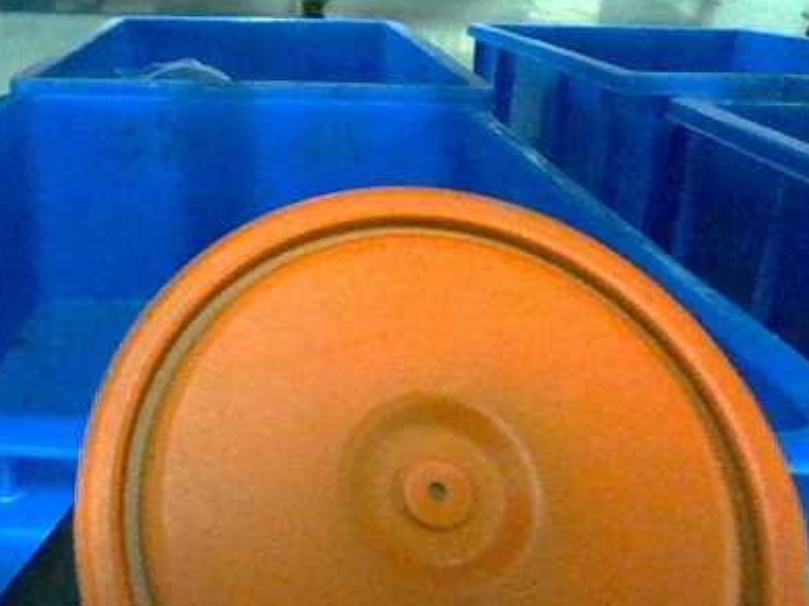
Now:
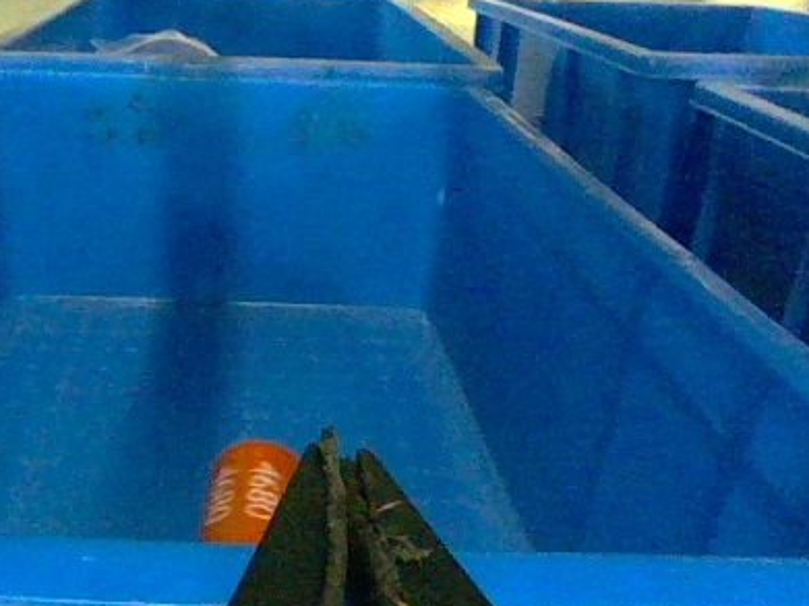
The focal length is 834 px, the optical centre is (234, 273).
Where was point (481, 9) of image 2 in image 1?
[479, 35]
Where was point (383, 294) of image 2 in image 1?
hidden
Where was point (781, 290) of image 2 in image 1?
[748, 284]
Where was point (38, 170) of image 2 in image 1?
[73, 184]
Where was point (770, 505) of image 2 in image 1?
hidden
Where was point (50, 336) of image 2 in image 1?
[85, 334]
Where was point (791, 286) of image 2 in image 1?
[757, 279]
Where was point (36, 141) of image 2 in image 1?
[71, 158]
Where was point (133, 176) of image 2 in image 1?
[159, 189]
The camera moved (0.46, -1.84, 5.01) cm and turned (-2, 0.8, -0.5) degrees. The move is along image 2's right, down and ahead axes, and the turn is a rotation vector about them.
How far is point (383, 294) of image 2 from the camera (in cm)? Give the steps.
In image 1: hidden, so can't triangulate
Depth by eye ≈ 56.1 cm
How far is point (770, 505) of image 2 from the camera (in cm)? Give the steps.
In image 1: hidden, so can't triangulate
Depth by eye ≈ 20.2 cm
